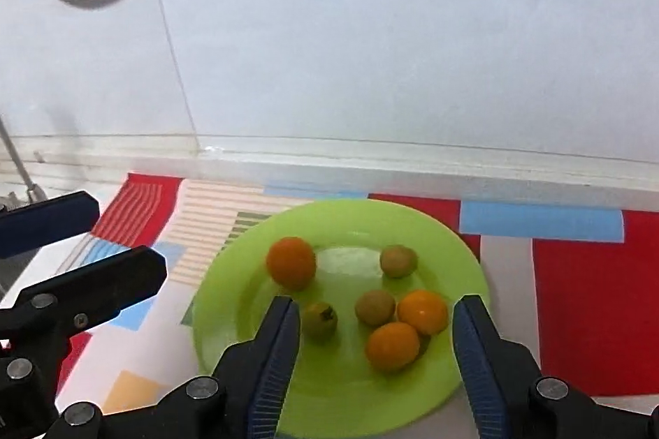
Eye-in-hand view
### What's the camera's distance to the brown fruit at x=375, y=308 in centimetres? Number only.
28.9

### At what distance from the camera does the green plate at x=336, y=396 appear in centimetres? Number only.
25.4

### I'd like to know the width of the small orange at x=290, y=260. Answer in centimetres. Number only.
4.0

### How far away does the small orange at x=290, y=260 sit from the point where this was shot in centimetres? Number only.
31.4

